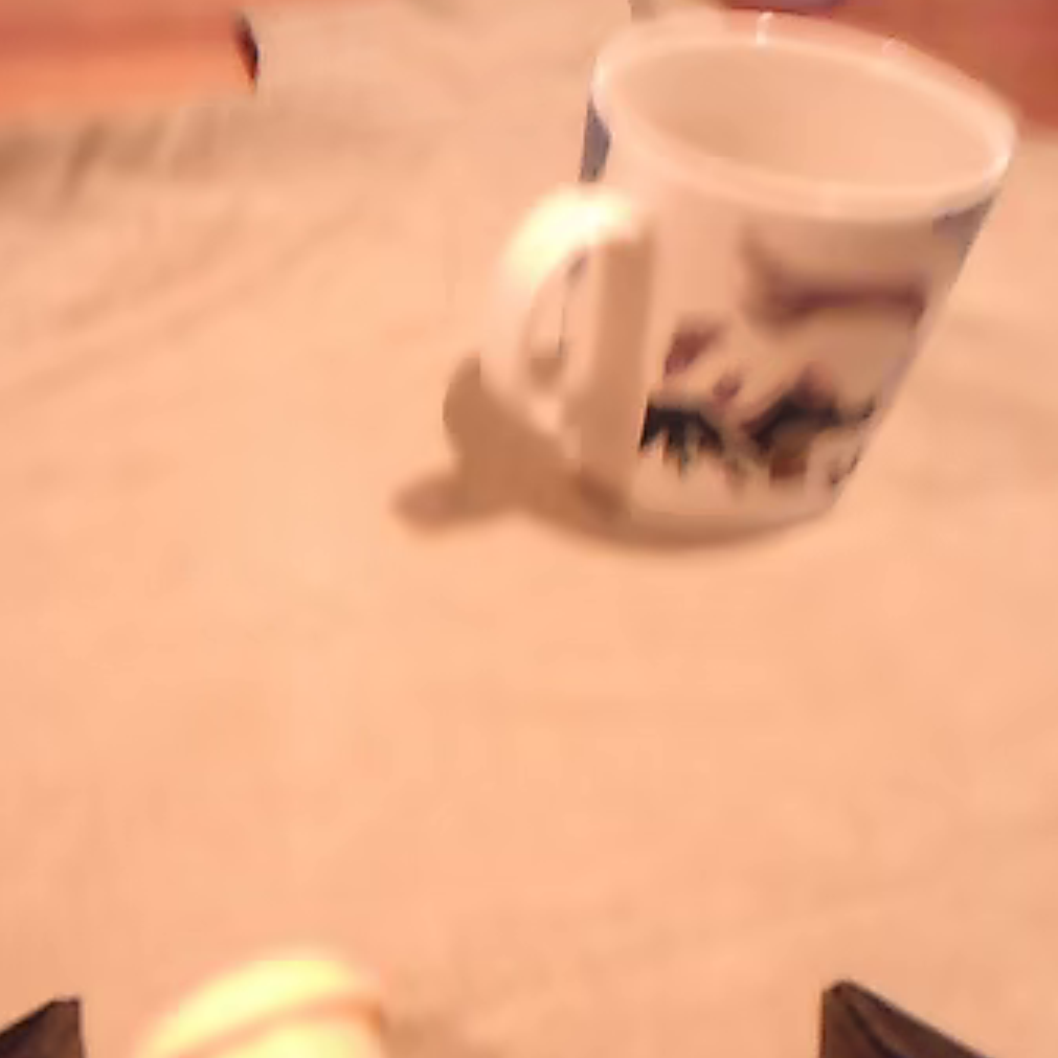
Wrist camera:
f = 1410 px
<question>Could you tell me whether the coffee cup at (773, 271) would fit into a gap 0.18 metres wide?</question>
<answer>yes</answer>
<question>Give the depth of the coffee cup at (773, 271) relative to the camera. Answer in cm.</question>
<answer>25.9 centimetres</answer>
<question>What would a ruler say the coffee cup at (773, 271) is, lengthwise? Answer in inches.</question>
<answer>4.4 inches</answer>
